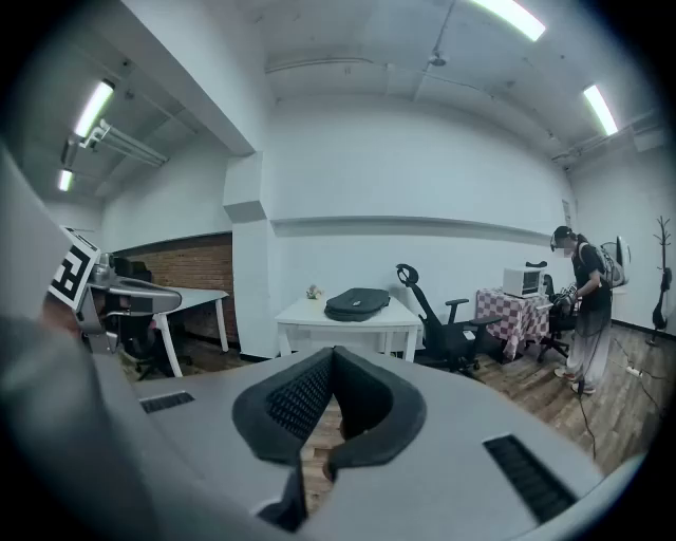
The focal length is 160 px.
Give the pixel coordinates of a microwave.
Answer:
(523, 281)

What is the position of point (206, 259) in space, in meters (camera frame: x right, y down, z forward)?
(-1.588, -0.104, 1.635)

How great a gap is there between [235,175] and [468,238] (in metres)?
2.515

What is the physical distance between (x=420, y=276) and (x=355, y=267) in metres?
0.688

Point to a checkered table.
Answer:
[505, 309]

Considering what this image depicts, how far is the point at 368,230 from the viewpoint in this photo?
1534 mm

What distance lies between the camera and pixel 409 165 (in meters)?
1.342

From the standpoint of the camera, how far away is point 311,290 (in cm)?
128.3

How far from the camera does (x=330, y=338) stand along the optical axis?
1.530 m

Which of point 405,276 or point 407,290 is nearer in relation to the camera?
point 405,276

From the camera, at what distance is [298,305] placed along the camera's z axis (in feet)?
3.583

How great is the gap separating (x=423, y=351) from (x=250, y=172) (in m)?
2.523

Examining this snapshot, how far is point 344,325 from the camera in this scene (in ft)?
2.617

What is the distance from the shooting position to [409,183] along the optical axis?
4.428ft

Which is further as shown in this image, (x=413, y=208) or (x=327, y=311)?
(x=413, y=208)

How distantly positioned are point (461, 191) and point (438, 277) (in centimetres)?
94.6

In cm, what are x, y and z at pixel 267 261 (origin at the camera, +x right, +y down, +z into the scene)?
(-63.2, -5.9, 140.0)

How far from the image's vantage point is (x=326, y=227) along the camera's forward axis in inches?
61.03

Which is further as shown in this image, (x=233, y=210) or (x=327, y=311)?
(x=233, y=210)

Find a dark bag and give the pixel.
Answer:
(357,304)

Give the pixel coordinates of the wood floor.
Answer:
(549, 391)
